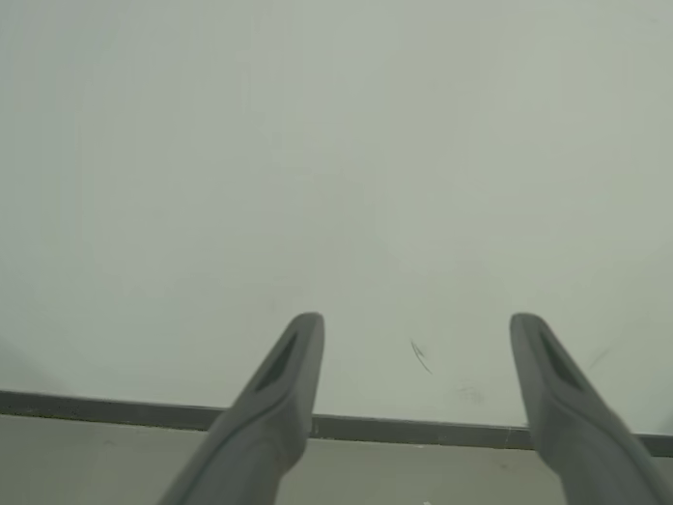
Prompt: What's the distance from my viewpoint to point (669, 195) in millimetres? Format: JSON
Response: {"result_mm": 493}

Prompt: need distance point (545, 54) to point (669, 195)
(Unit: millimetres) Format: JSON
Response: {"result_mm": 227}

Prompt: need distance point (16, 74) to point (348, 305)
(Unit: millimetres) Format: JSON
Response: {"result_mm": 444}

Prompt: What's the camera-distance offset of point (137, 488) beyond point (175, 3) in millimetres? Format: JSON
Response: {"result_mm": 151}

